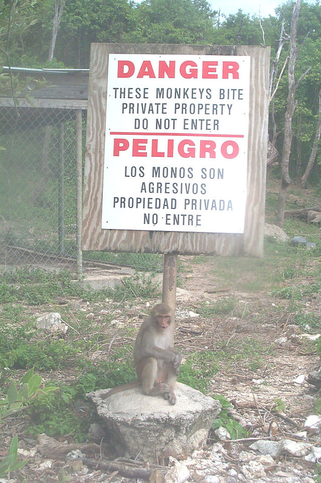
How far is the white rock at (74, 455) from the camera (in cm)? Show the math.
Edges: (66, 457), (85, 455)
Actual span ≈ 12.7 cm
Apparent span = √((85 − 66)² + (457 − 455)²) = 19 px
Focal length ≈ 520 px
Depth = focal length × actual span / apparent span = 520 × 12.7 / 19 = 347.6 cm
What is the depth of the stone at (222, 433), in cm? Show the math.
Edges: (219, 427), (230, 440)
Actual span ≈ 11.4 cm
Apparent span = √((230 − 219)² + (440 − 427)²) = 17 px
Depth = focal length × actual span / apparent span = 520 × 11.4 / 17 = 348.7 cm
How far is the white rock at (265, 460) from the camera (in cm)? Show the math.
Edges: (257, 461), (274, 460)
Actual span ≈ 11.0 cm
Apparent span = √((274 − 257)² + (461 − 460)²) = 17 px
Depth = focal length × actual span / apparent span = 520 × 11.0 / 17 = 336.5 cm
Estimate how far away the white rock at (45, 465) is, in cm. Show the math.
Edges: (36, 468), (52, 463)
Actual span ≈ 10.8 cm
Apparent span = √((52 − 36)² + (468 − 463)²) = 17 px
Depth = focal length × actual span / apparent span = 520 × 10.8 / 17 = 330.4 cm
